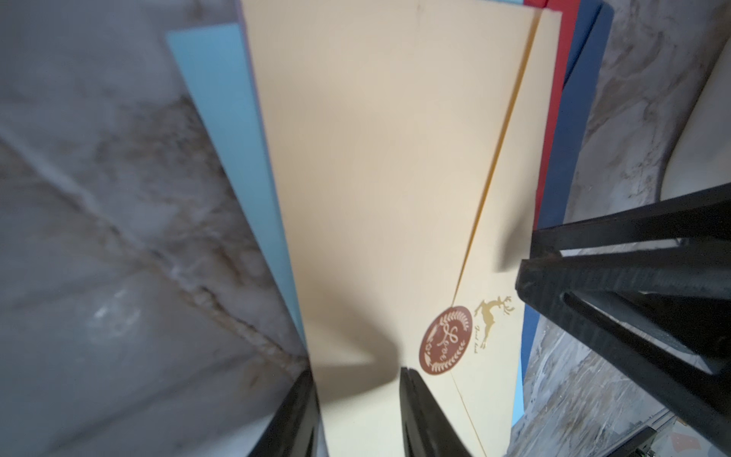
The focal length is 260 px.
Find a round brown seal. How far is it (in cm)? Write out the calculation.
Pixel: (447, 340)
Edge pixels: (429, 374), (463, 307)
Span in the image = √((463 - 429)² + (374 - 307)²) = 75 px
Actual span ≈ 2.9 cm
Distance = focal length · actual span / span in the image = 260 · 2.9 / 75 = 10.1 cm
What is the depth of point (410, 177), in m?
0.079
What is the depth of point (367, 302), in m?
0.083
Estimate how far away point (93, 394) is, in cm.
6.7
